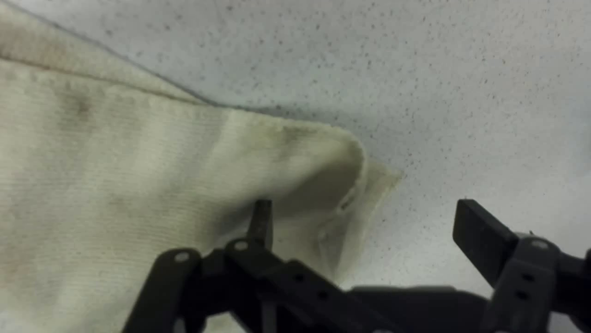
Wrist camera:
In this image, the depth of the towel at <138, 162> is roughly 0.135 metres.
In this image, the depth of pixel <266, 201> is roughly 0.151 metres.
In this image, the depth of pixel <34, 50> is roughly 0.109 metres.
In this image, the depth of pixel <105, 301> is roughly 0.149 metres.
